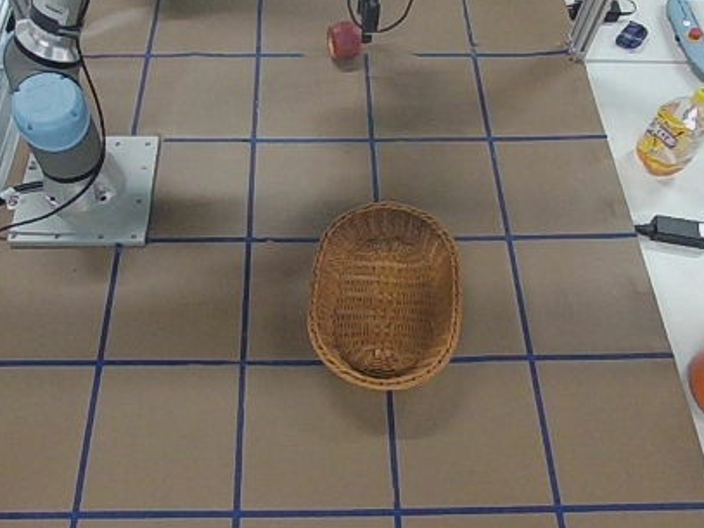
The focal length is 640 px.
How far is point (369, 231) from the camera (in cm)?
116.0
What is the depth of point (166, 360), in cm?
106.6
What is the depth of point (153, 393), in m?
1.038
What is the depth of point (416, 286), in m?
1.110
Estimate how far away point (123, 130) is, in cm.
130.9
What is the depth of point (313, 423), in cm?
101.1
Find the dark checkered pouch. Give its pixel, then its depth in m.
(632, 35), 1.519 m
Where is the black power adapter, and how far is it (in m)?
(696, 234), 1.254 m
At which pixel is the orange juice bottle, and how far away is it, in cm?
(677, 128), 124.4 cm
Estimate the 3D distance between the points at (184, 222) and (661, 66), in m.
1.173
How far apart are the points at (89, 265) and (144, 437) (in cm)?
34.1
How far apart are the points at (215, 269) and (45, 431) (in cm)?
38.3
